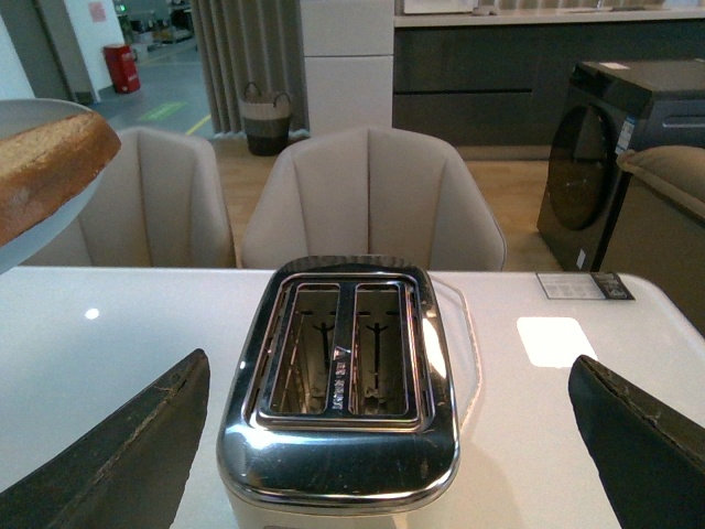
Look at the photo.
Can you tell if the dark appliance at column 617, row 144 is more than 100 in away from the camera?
No
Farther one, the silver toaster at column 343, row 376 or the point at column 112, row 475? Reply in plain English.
The silver toaster at column 343, row 376 is further away.
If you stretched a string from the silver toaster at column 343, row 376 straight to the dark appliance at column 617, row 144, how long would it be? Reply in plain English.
Best guess: 68.5 in.
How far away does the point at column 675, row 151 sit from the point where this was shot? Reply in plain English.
About 53.7 in from the camera.
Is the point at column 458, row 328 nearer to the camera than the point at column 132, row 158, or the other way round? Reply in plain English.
It's the point at column 458, row 328.
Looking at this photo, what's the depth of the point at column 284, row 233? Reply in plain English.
Depth: 33.8 in.
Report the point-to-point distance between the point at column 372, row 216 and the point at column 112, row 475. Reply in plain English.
Straight line: 34.6 in.
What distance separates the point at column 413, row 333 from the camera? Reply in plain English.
The depth is 13.6 in.
